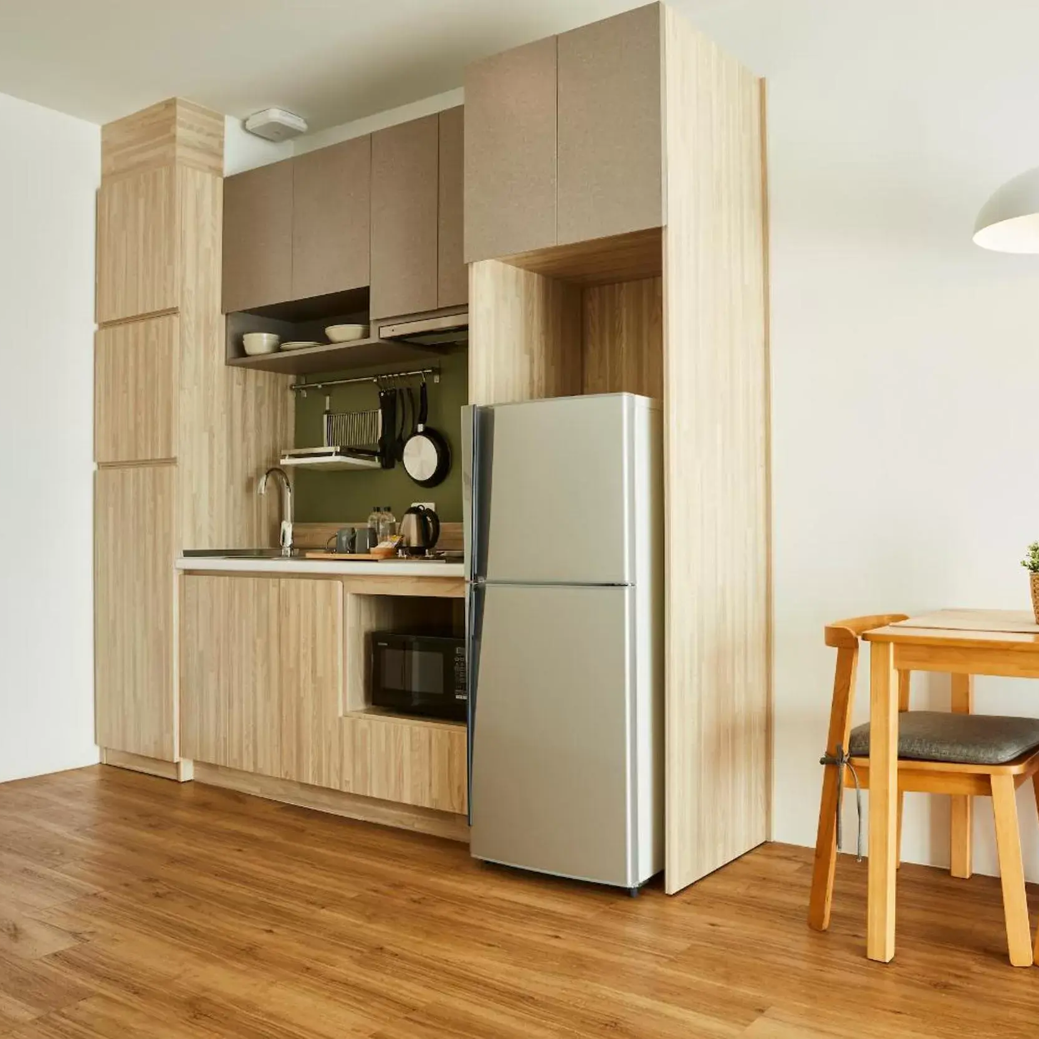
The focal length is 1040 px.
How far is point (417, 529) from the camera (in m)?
4.02
